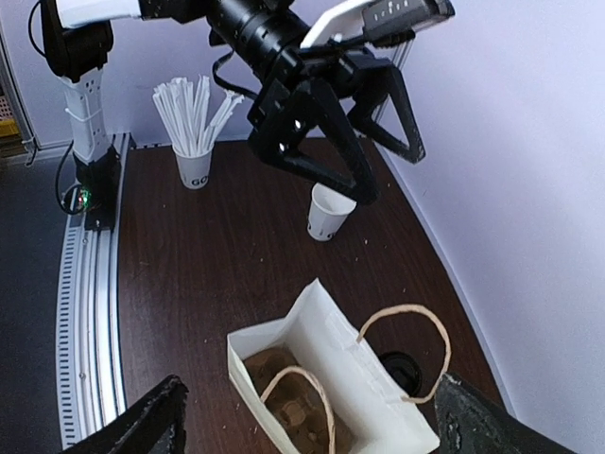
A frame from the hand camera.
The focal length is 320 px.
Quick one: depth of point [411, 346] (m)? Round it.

0.58 m.

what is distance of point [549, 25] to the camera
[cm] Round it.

38 cm.

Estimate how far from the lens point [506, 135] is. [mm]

539 mm.

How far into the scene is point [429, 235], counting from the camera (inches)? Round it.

30 in.

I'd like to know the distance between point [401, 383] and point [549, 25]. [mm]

662 mm.

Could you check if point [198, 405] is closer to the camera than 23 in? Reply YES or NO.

YES.

